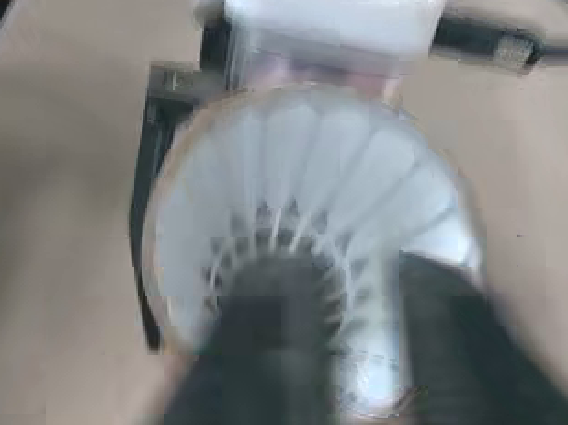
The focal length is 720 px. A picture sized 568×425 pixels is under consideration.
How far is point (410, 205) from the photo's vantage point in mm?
144

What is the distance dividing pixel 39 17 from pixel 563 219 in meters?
0.287

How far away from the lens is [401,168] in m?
0.145

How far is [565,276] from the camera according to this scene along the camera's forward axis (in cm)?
33.4

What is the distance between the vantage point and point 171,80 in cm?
22.0

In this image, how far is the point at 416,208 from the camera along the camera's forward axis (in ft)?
0.472

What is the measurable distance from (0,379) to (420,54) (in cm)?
18.1

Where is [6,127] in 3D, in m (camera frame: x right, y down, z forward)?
(-0.125, -0.038, 0.322)

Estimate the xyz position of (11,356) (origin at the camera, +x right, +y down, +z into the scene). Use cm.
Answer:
(-9.7, 5.1, 25.5)

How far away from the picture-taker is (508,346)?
7.5cm

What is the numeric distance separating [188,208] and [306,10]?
0.052 m

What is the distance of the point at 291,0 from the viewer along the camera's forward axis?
15.4cm

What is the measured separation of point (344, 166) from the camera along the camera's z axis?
146 millimetres

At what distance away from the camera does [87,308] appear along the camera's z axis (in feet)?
0.892

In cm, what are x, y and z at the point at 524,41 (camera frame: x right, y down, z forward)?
(6.4, -4.5, 18.9)
